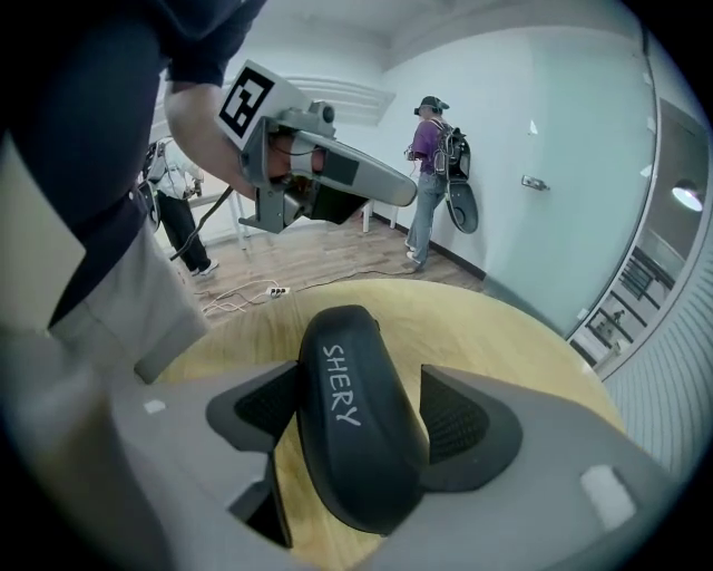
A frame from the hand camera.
[INFO] viewer distance to the backpack at (458, 157): 1.05 m
[INFO] point (232, 220) vs point (367, 273) depth delta: 0.56 m
[INFO] depth at point (277, 243): 2.08 m
[INFO] point (513, 238) camera depth: 1.11 m
[INFO] point (245, 307) camera distance: 1.16 m
[INFO] distance the backpack at (458, 157) to point (367, 273): 1.28 m
[INFO] greater camera distance (point (231, 222), point (300, 253)): Point (231, 222)
